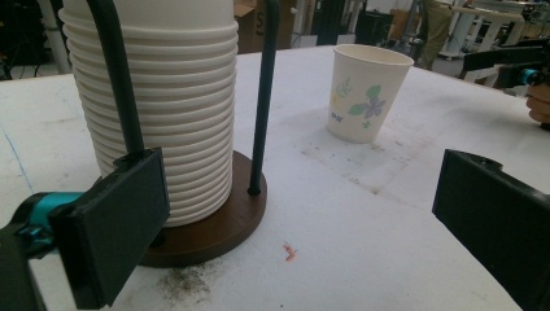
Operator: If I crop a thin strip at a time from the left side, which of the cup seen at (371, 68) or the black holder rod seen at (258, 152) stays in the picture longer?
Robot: the cup
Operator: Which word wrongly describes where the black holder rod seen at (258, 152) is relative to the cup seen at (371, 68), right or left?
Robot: right
